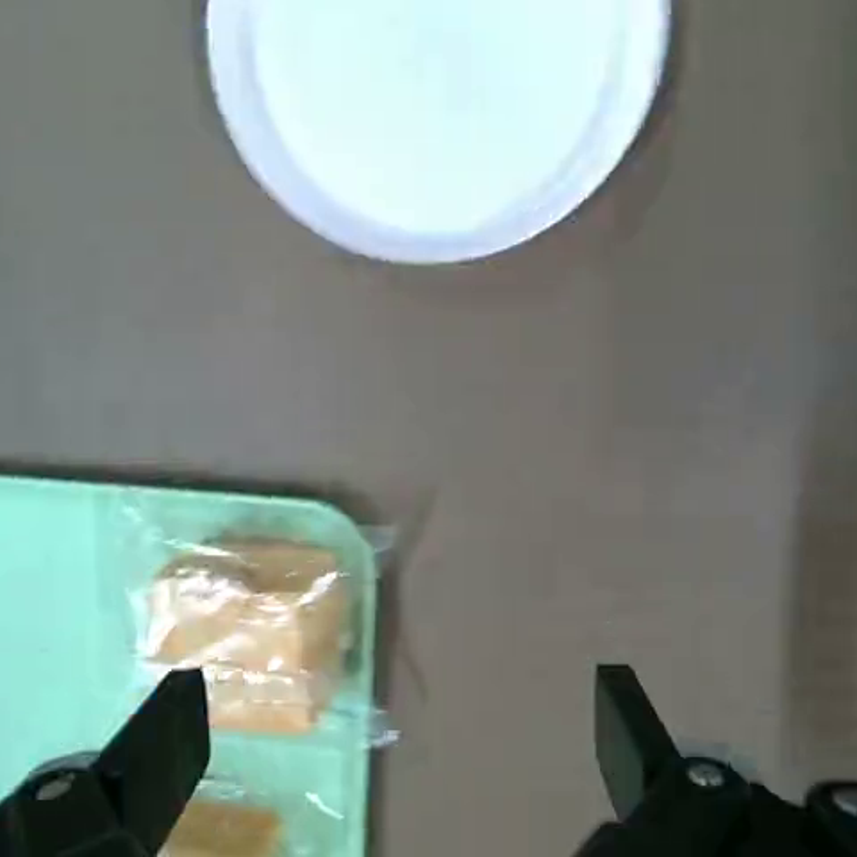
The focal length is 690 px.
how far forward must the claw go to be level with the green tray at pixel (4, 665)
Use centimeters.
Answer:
18.5
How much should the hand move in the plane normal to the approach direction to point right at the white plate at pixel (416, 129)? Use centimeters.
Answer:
left: 0.4 / up: 16.7
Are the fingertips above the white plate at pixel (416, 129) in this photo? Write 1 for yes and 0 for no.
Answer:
0
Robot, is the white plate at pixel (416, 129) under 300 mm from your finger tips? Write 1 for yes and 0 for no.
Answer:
1
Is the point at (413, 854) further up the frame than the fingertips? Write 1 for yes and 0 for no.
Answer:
0
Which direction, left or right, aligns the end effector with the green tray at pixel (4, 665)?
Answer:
left
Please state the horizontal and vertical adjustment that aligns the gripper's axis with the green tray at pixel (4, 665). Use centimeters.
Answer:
left: 21.7 / down: 8.7
